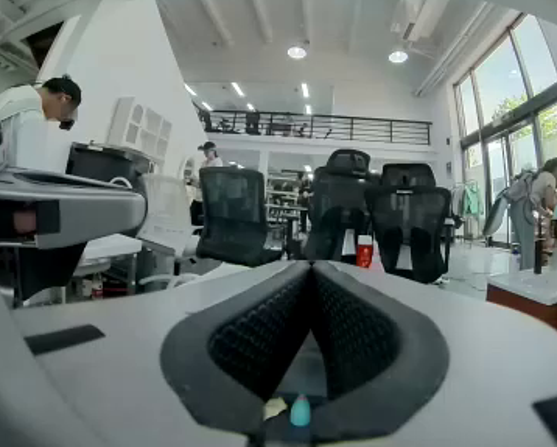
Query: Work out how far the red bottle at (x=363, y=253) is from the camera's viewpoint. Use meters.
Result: Roughly 1.002 m.
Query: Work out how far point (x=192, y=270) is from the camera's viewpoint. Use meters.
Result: Roughly 1.972 m.
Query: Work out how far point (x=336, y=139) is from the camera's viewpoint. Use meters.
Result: Roughly 5.367 m.
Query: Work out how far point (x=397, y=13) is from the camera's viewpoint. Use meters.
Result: Roughly 3.058 m.
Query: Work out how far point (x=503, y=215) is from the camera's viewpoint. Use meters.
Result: Roughly 1.863 m.
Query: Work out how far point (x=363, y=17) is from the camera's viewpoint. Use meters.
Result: Roughly 3.635 m.
